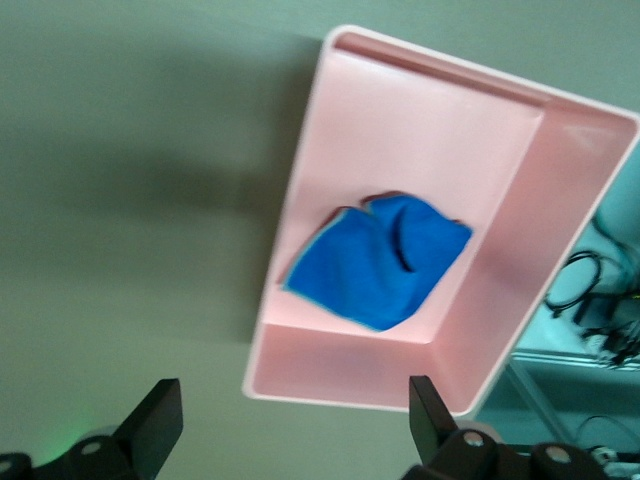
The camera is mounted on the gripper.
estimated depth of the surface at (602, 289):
148.9 centimeters
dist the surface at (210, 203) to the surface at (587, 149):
34.0 centimeters
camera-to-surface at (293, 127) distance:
35.0 centimeters
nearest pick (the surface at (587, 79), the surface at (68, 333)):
the surface at (587, 79)
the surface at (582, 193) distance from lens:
32.3 centimeters
